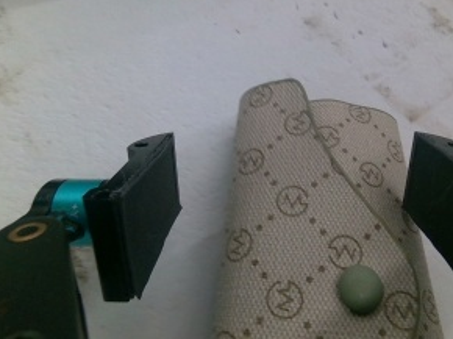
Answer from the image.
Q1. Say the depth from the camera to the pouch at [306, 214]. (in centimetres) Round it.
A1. 10 cm.

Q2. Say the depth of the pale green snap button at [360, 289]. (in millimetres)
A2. I'd say 88 mm.

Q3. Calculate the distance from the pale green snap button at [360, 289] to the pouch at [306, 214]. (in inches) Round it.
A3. Straight line: 1 in.

